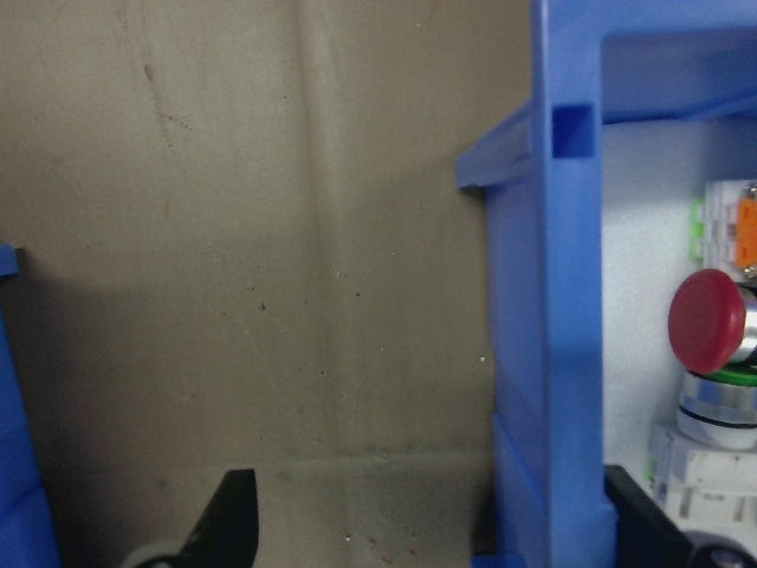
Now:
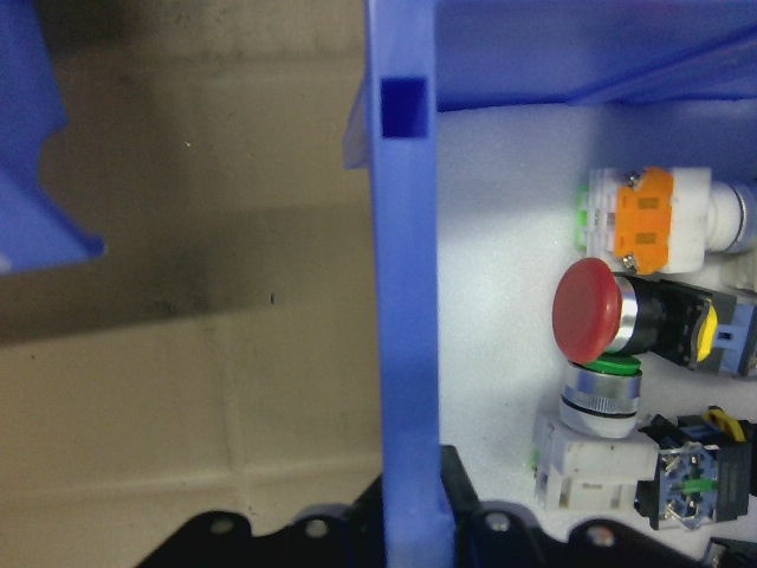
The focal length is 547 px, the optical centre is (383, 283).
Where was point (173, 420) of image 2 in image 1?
out of view
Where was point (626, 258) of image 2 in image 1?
moved
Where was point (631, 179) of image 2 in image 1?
moved
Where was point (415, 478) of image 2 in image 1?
moved
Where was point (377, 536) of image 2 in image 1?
on the gripper
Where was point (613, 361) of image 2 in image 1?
moved
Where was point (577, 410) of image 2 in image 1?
moved
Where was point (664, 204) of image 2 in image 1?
out of view
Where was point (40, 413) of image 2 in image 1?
out of view
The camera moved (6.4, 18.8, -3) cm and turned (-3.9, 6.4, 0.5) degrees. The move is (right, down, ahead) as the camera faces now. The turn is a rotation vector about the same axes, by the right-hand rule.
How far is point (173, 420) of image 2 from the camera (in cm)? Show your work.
In image 1: out of view, so can't triangulate
Depth by eye ≈ 33.5 cm
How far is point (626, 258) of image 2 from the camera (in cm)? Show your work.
In image 1: it moved, so can't triangulate
Depth by eye ≈ 20.0 cm
